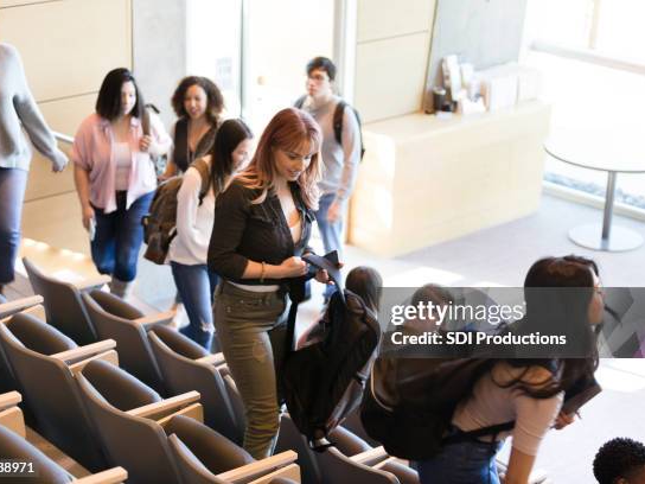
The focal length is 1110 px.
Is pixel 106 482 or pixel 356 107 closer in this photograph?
pixel 106 482

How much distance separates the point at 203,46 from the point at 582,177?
3.30 meters

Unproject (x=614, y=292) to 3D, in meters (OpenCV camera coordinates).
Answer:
(0.93, 0.16, 3.52)

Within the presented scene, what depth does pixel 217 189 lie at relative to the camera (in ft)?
15.0

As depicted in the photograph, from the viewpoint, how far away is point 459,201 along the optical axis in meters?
8.02

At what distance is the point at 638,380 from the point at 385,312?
296 cm

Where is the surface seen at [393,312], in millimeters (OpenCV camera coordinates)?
(210, 210, 3299)

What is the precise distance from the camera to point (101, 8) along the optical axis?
641 centimetres

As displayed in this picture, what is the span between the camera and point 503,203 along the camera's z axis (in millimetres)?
8326

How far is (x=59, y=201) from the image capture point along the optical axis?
6669 mm

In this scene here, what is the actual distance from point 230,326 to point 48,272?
9.49ft

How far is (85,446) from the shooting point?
12.2 ft

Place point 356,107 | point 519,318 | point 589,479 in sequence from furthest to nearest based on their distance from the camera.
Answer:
point 356,107, point 589,479, point 519,318

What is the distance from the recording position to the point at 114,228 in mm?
5611

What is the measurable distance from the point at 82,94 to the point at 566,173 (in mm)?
4111

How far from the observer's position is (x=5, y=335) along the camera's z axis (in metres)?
3.75

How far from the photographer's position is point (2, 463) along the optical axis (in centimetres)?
309

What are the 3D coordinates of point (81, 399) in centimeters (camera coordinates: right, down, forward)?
(-77, 50, 353)

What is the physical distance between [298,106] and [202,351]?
7.83 feet

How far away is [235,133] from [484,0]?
421 cm

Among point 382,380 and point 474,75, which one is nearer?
point 382,380

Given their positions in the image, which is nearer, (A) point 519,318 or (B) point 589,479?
(A) point 519,318

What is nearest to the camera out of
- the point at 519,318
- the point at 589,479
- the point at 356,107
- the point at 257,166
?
the point at 519,318
